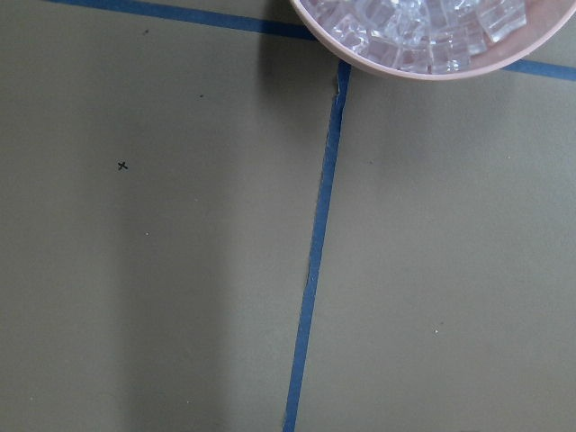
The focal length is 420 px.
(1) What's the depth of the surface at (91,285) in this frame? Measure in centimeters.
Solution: 34.8
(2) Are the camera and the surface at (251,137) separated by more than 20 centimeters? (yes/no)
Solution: Yes
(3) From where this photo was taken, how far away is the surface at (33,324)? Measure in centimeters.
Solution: 35.0
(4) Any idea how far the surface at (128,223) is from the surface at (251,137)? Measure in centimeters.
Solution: 12.4
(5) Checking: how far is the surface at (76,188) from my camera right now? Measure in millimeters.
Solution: 339
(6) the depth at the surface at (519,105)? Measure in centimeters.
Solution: 33.7
